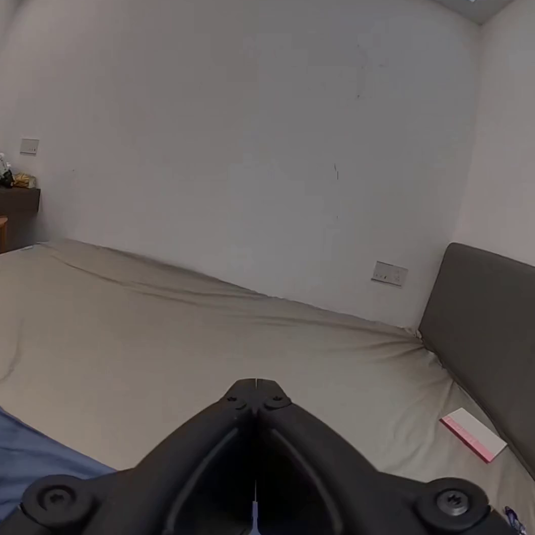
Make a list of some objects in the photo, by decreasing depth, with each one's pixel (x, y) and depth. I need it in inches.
- white wall socket: [385, 273]; 52.1 in
- white wall socket: [29, 146]; 52.0 in

